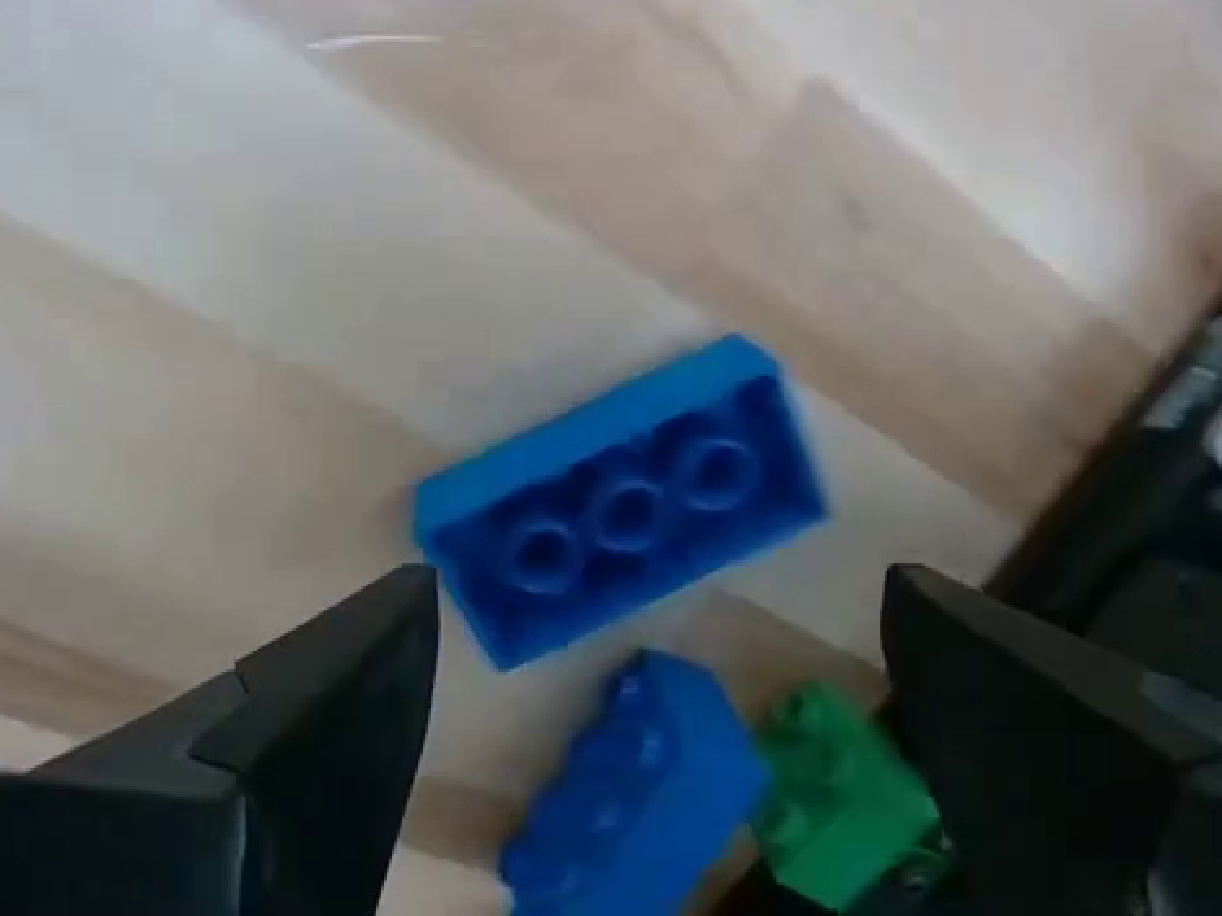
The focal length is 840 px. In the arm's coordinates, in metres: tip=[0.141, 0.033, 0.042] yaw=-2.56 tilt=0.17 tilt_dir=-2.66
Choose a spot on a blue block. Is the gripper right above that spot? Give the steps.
Blue block: pixel (657, 483)
Where the gripper would land: (605, 488)
Gap right in the picture ~ 0.009 m
Gap up in the picture ~ 0.000 m
Picture right, in the arm's axes = (cos(yaw), sin(yaw)) = (cos(-2.56), sin(-2.56)) = (-0.836, -0.549)
Picture up, in the arm's axes = (-sin(yaw), cos(yaw)) = (0.549, -0.836)
Move = gap right * picture right + gap up * picture up = 0.009 * (-0.836, -0.549) + 0.000 * (0.549, -0.836) = (-0.008, -0.005) m
Target = tip + move = (0.141, 0.033) + (-0.008, -0.005) = (0.133, 0.028) m
Distance to move = sqrt((-0.008)**2 + (-0.005)**2) = 0.009 m
Lined up (within 0.02 m)? 0.009 < 0.02, so yes
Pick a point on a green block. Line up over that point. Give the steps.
Green block: pixel (847, 813)
Where the gripper would land: (605, 488)
Gap right in the picture ~ 0.045 m
Gap up in the picture ~ -0.066 m
Picture right, in the arm's axes = (cos(yaw), sin(yaw)) = (cos(-2.56), sin(-2.56)) = (-0.836, -0.549)
Picture up, in the arm's axes = (-sin(yaw), cos(yaw)) = (0.549, -0.836)
Move = gap right * picture right + gap up * picture up = 0.045 * (-0.836, -0.549) + (-0.066) * (0.549, -0.836) = (-0.074, 0.030) m
Target = tip + move = (0.141, 0.033) + (-0.074, 0.030) = (0.067, 0.063) m
Distance to move = sqrt((-0.074)**2 + 0.030**2) = 0.080 m
Lined up before moving (within 0.02 m)? 0.080 >= 0.02, so no
